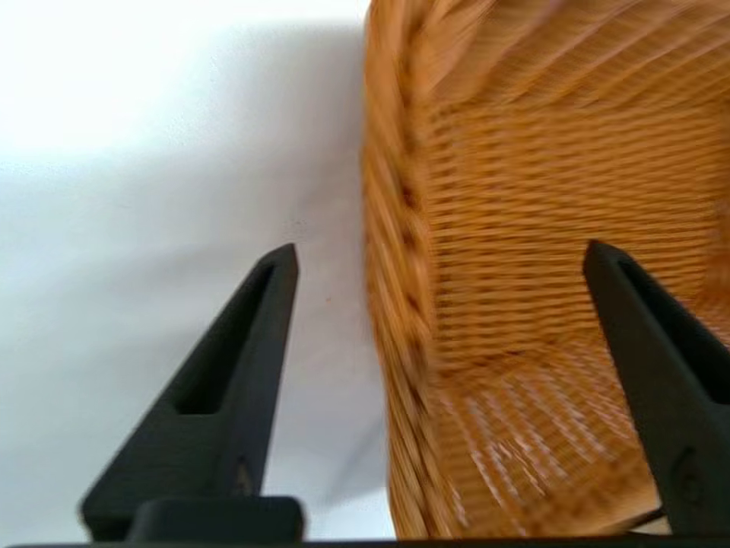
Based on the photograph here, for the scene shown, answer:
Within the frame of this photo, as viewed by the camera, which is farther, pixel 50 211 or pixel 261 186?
pixel 261 186

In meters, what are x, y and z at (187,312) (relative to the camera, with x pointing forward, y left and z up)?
(0.183, 0.063, -0.014)

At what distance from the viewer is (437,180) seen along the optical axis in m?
0.206

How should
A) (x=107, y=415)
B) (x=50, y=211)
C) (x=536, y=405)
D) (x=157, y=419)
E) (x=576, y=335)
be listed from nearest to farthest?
1. (x=157, y=419)
2. (x=50, y=211)
3. (x=107, y=415)
4. (x=536, y=405)
5. (x=576, y=335)

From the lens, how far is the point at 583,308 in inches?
10.00

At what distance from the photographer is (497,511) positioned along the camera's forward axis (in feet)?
0.580

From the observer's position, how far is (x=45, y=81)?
0.151m

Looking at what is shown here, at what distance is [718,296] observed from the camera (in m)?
0.275

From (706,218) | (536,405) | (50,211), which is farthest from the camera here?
(706,218)

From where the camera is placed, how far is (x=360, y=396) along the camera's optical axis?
0.735 feet

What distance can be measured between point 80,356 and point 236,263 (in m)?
0.059

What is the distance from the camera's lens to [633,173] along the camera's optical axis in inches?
9.84

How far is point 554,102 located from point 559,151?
24mm

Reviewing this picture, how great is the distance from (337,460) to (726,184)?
10.66 inches

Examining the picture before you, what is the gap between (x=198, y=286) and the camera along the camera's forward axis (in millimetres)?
183

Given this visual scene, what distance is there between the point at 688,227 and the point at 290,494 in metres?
0.267

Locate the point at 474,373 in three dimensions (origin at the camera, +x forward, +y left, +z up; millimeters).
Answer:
(237, -54, -49)

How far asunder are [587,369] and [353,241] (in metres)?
0.137

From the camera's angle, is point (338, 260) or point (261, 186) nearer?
point (261, 186)

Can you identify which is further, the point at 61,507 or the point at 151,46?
the point at 61,507

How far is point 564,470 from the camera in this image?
0.626ft

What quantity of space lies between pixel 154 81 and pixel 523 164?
0.151 meters

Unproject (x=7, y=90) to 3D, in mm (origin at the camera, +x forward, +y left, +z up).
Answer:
(148, 101, 52)
